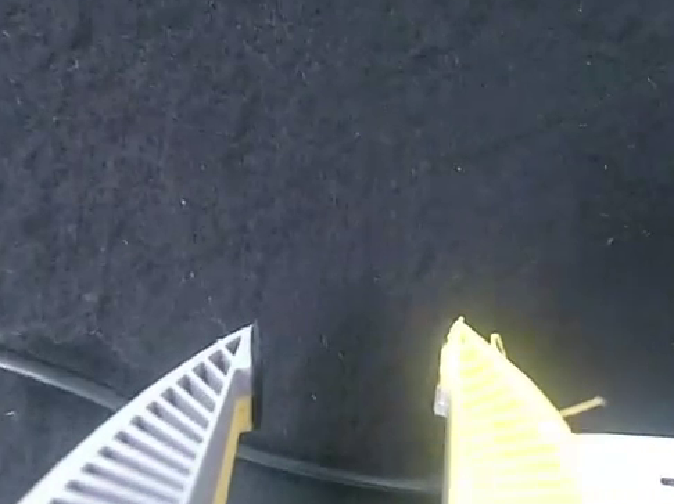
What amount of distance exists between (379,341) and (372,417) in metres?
0.019

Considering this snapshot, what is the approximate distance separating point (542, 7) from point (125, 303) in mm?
149

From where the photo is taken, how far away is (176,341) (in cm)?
15.8

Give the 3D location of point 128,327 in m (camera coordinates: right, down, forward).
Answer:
(-0.053, 0.019, 0.159)

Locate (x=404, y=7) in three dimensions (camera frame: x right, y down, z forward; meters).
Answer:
(0.020, -0.074, 0.192)

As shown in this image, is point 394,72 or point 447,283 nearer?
point 447,283

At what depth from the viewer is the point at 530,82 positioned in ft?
0.603

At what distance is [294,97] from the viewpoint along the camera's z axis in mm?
182

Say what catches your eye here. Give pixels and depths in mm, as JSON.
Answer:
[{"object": "matte black cloth", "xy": [311, 101], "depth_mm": 181}]

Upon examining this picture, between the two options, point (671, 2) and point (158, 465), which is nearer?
point (158, 465)

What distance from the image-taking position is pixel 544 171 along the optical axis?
17.5 centimetres

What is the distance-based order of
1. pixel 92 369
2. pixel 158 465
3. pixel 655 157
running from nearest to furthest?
1. pixel 158 465
2. pixel 92 369
3. pixel 655 157

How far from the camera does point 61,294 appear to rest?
161 millimetres

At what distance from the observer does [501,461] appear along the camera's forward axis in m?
0.087

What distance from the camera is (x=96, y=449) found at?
0.091 metres

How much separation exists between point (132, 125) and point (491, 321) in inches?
4.42

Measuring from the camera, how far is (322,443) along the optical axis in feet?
0.493

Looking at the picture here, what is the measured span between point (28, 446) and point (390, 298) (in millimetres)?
95
